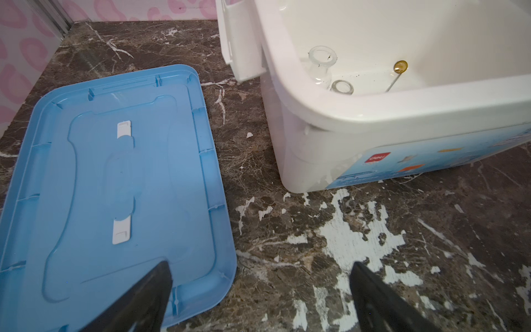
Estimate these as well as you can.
(1) After a horizontal flip (left swapped with right), which half of the image would the part of the white storage box seen at column 452, row 114 be in, left or right?
Solution: Left.
(2) Which side edge of the image, right or left, would the white storage box seen at column 452, row 114 reach first if pushed sideways along the shortest route out?
Solution: Right.
